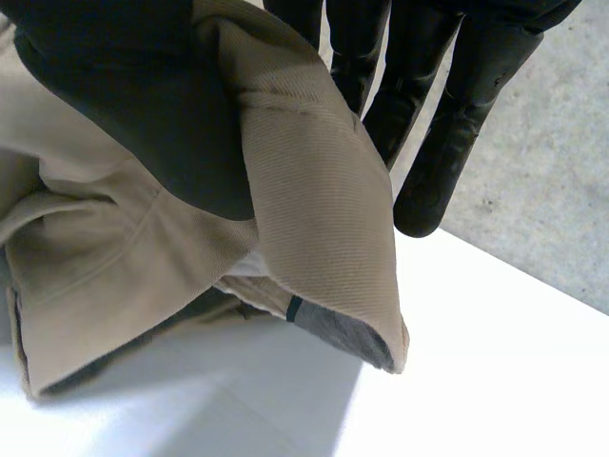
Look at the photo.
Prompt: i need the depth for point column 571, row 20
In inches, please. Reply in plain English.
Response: The distance between the lens and point column 571, row 20 is 20.6 in.

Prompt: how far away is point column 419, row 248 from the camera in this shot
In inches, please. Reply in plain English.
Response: Along the camera's viewing axis, point column 419, row 248 is 21.9 in out.

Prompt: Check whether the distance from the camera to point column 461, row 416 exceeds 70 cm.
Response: No.

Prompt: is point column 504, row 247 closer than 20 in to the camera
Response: No.

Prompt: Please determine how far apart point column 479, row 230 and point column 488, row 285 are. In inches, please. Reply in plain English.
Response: Point column 488, row 285 lies at a distance from point column 479, row 230 of about 5.4 in.

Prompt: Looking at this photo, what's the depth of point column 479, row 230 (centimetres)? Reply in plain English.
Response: The estimated depth of point column 479, row 230 from the camera is 63.7 cm.

